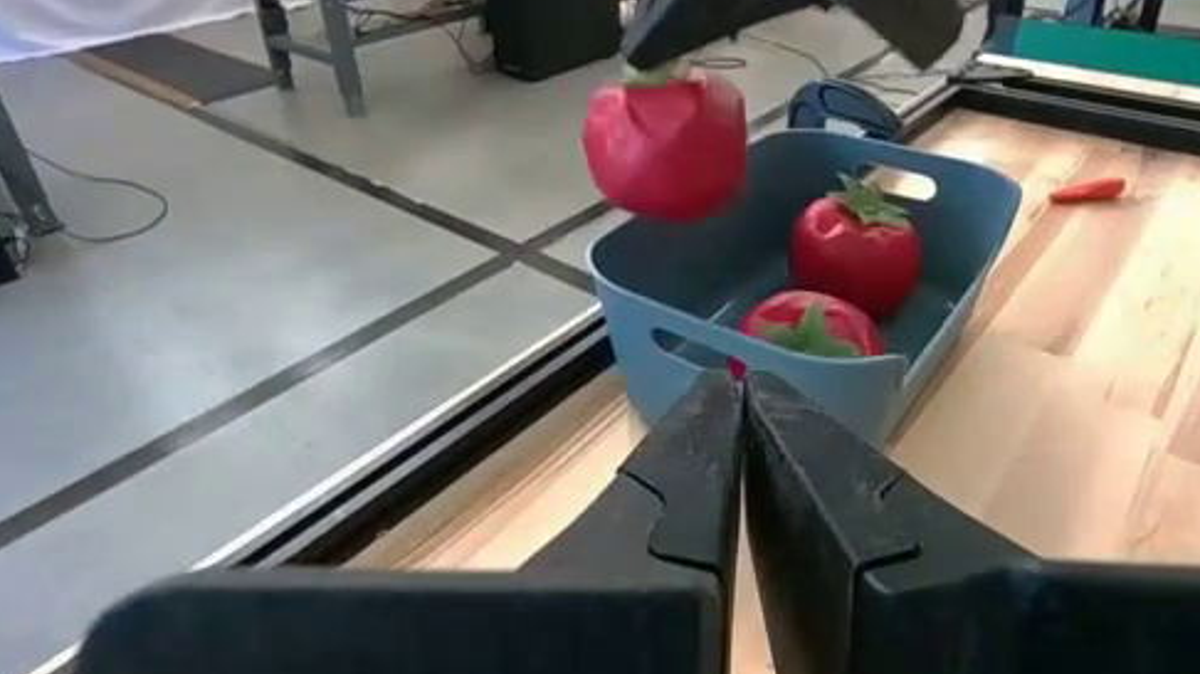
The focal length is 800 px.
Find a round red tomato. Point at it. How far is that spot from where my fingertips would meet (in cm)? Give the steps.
Where the fingertips would meet: pixel (746, 413), depth ~ 11.0 cm
Round red tomato: pixel (665, 144), depth ~ 31.2 cm
Ahead = object depth - fingertip depth = 31.2 - 11.0 = 20.2 cm
Right of the fingertips ~ -1.3 cm
Down from the fingertips ~ -6.9 cm
Straight-line distance = sqrt(ahead**2 + right**2 + down**2) = sqrt(20.2**2 + (-1.3)**2 + (-6.9)**2) = 21.4 cm
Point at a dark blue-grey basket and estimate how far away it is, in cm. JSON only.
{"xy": [717, 292], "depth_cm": 44.3}
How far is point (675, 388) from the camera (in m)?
0.33
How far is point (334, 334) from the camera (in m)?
2.04
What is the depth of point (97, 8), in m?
4.30
